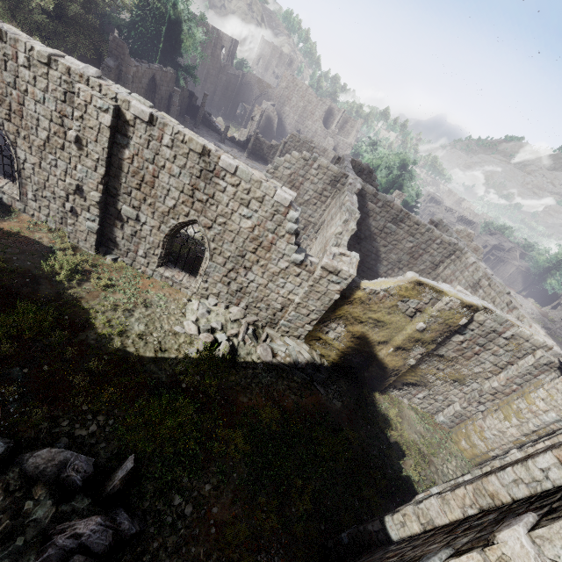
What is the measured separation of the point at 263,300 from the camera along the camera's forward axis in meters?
12.6

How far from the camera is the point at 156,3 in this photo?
26.9m

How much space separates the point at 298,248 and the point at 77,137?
8796 millimetres

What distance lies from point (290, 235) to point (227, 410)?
661 centimetres

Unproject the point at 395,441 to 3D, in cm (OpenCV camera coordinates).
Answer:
(493, 689, 1208)

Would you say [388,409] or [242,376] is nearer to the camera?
[242,376]

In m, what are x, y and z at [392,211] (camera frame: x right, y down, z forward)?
(7.56, -4.71, 18.97)

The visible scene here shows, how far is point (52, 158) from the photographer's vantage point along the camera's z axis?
10711 mm

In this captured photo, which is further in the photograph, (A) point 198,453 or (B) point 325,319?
(B) point 325,319

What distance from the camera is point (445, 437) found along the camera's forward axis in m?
13.8

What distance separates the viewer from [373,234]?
20.0 meters

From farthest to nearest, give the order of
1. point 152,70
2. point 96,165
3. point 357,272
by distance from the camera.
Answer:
point 152,70 > point 357,272 > point 96,165

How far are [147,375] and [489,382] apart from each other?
1446 cm

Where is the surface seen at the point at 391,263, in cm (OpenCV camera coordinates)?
(828, -129, 2111)

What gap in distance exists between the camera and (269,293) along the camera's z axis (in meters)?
12.3

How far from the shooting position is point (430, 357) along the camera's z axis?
12719 millimetres

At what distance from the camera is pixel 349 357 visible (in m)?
13.6

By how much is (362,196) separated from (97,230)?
1524cm

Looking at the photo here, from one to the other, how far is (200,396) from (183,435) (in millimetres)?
1381

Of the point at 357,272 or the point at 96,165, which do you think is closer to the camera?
the point at 96,165

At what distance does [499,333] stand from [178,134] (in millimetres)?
14381

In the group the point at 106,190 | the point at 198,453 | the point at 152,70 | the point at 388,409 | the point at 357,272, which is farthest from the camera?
the point at 152,70

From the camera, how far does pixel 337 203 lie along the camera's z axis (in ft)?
55.6
